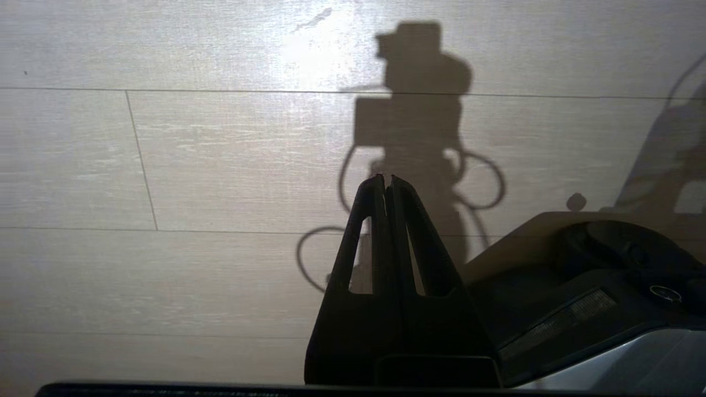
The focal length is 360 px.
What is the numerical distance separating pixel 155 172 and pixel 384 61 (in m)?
0.34

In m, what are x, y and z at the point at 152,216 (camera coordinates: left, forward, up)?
(0.292, 0.518, -0.021)

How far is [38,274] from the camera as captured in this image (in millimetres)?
562

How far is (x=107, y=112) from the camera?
46.0cm

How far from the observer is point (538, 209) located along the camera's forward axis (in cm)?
50.6

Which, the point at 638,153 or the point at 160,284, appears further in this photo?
the point at 160,284

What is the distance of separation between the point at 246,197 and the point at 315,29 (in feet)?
0.78

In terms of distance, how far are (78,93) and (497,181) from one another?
0.56 metres

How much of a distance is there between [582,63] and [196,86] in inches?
18.63

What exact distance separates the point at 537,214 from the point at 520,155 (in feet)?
0.31

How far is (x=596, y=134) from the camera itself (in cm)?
46.4

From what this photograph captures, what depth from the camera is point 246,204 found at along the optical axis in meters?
0.51

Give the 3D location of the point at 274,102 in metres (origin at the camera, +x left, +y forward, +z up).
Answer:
(0.100, 0.454, 0.125)

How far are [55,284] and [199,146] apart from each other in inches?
13.91

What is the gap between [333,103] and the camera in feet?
1.49

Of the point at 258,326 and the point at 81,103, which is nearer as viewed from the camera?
the point at 81,103

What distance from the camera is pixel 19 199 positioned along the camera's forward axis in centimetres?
51.1

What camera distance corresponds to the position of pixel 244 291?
56.9 centimetres

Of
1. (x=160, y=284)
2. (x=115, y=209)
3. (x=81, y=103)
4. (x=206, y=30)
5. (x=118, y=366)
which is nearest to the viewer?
(x=206, y=30)

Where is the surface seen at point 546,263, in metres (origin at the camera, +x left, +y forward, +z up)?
(-0.289, 0.537, -0.092)

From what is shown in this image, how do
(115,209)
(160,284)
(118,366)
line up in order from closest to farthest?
(115,209) < (160,284) < (118,366)

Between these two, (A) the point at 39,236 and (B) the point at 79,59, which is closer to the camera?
(B) the point at 79,59

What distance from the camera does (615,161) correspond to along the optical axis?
1.564 ft
